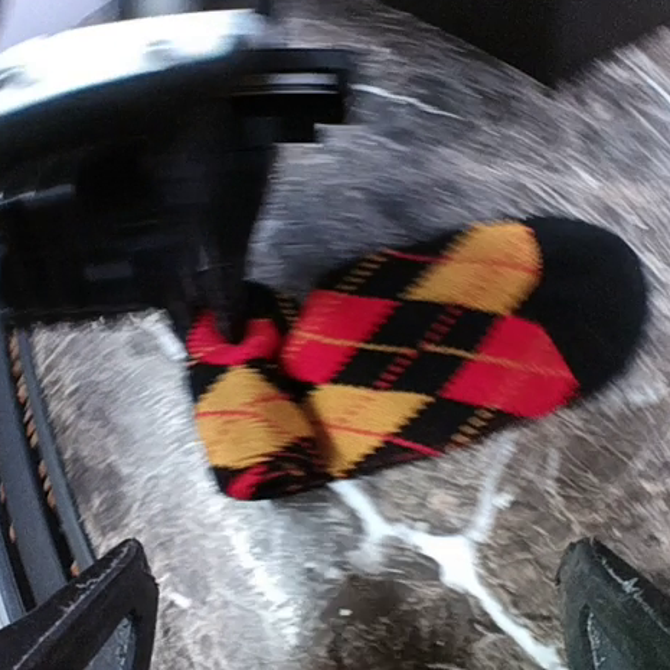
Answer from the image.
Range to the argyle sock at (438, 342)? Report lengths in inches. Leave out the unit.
6
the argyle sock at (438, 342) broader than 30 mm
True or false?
true
